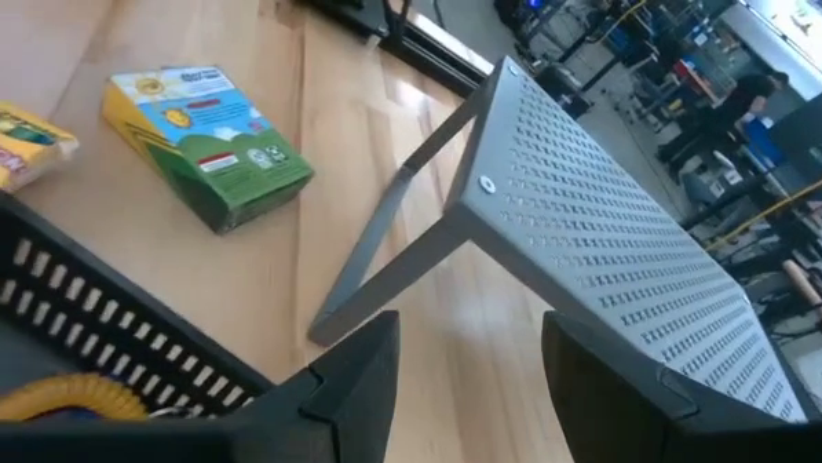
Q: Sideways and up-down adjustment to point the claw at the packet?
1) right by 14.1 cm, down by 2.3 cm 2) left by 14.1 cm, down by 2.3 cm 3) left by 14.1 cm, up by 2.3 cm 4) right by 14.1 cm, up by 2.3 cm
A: 3
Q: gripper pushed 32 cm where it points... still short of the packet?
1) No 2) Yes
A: 1
